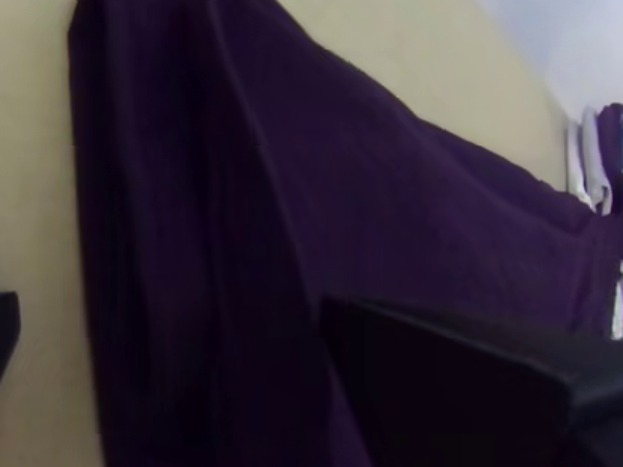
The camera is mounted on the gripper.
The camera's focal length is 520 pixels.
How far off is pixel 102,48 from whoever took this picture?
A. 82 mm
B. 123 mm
B. 123 mm

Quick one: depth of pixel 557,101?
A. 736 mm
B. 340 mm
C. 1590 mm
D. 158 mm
A. 736 mm

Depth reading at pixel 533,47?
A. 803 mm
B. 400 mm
A. 803 mm

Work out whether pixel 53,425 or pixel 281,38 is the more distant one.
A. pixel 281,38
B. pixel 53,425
A. pixel 281,38

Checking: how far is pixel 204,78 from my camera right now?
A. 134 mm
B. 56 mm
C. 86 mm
A. 134 mm

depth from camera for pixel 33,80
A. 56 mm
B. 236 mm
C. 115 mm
C. 115 mm

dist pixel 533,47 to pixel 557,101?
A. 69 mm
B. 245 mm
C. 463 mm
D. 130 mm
D. 130 mm

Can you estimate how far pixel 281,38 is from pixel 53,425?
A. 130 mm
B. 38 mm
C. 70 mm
A. 130 mm

